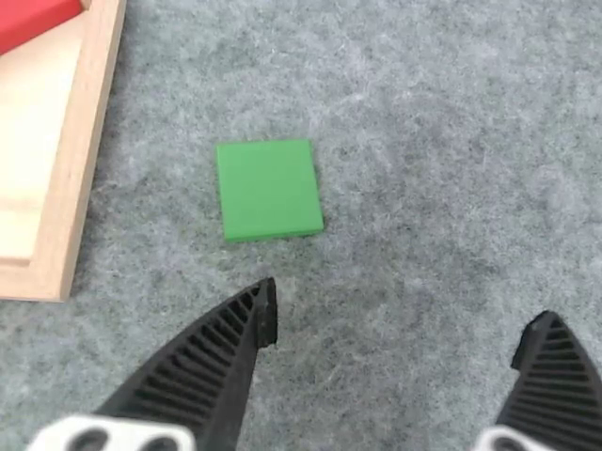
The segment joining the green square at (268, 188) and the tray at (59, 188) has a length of 7.0 cm.
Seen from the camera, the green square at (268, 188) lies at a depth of 15.6 cm.
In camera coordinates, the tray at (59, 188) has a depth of 14.4 cm.
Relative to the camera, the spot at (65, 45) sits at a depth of 16.2 cm.
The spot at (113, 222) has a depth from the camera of 15.1 cm.
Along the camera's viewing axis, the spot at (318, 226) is 15.5 cm out.
